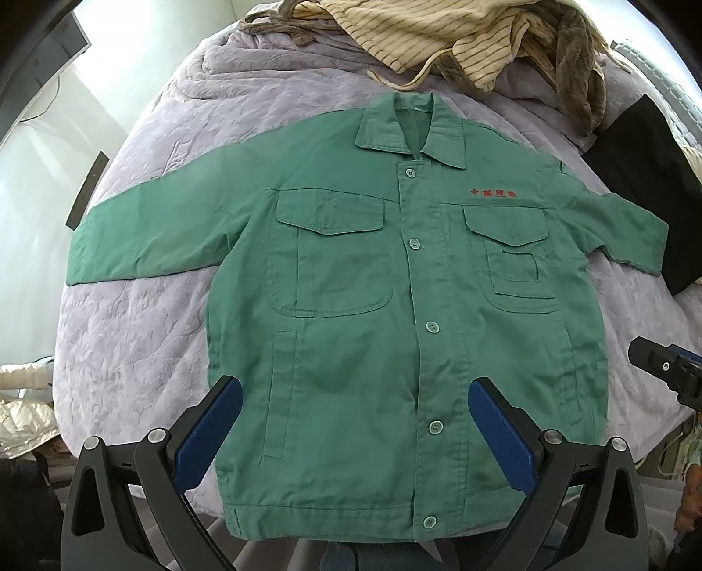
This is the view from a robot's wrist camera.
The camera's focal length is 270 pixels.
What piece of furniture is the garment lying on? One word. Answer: Bed
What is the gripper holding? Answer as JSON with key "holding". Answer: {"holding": null}
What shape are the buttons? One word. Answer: Round
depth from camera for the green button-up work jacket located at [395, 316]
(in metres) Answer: 0.285 m.
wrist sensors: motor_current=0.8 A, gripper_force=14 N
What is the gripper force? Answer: It reads 14 N
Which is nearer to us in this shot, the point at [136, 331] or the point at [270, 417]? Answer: The point at [270, 417].
